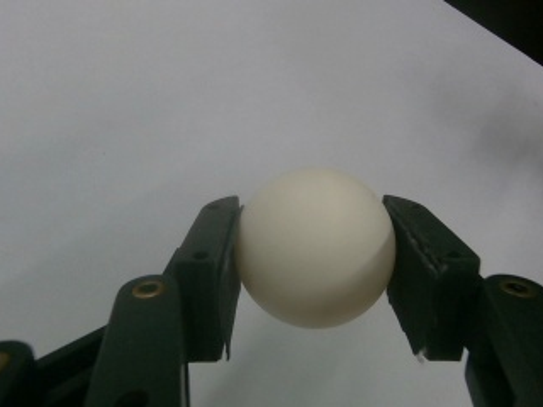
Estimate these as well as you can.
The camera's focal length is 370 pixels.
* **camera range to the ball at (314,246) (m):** 0.069
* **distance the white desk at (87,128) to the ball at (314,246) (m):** 0.176
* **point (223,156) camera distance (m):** 0.215
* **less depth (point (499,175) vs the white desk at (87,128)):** white desk at (87,128)
